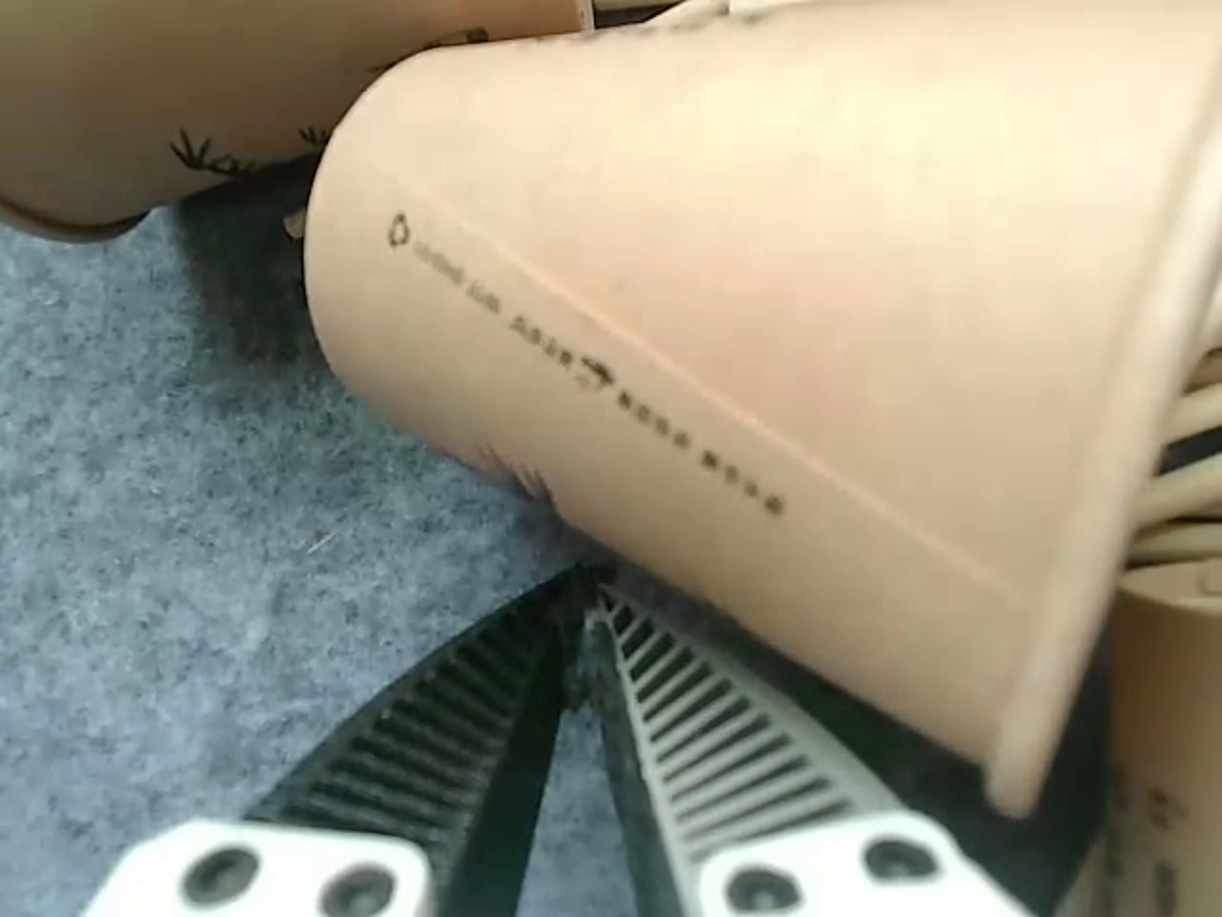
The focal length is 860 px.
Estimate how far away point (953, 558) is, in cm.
7.2
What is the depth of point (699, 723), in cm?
9.6
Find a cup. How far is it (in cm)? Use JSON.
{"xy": [766, 323], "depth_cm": 7.2}
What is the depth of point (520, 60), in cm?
9.5
